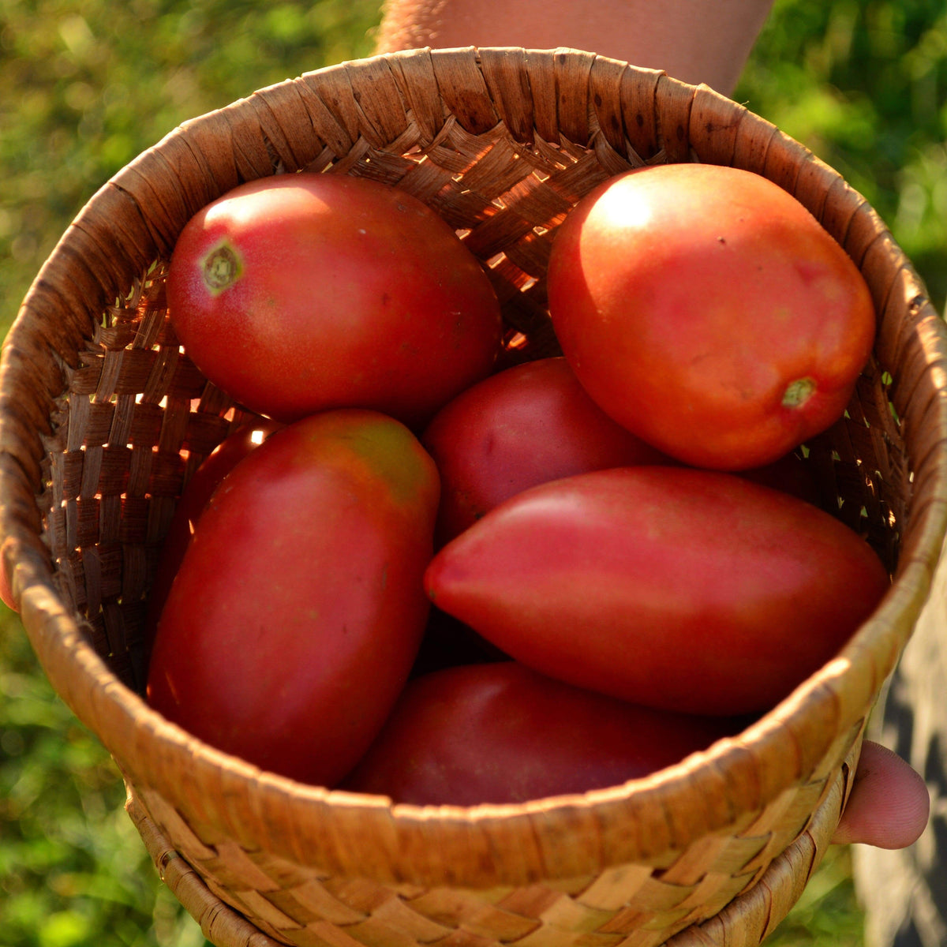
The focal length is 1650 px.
Based on the photo, the length of the red tomato at pixel (664,584) is estimated at 0.090 m.
The breadth of the red tomato at pixel (664,584) is about 0.048 m.
The red tomato at pixel (664,584) has a depth from the camera of 0.327 m.
